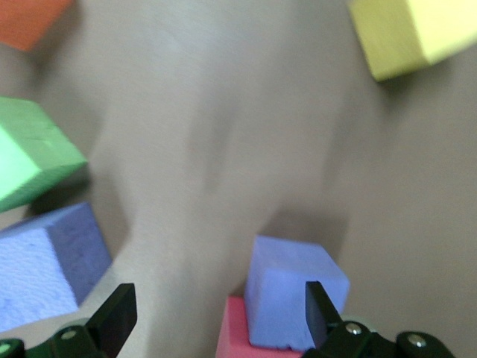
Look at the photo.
Would it be a mistake to describe the red-orange block at [25, 19] as being to the right of the hot-pink block at [234, 344] in this photo? Yes.
Would it be a mistake to describe the red-orange block at [25, 19] as being to the right of the purple block at [284, 264] in this photo? Yes.
To tow the hot-pink block at [234, 344] over to the green block at [39, 156], which way should the robot drag it, left or right? Left.
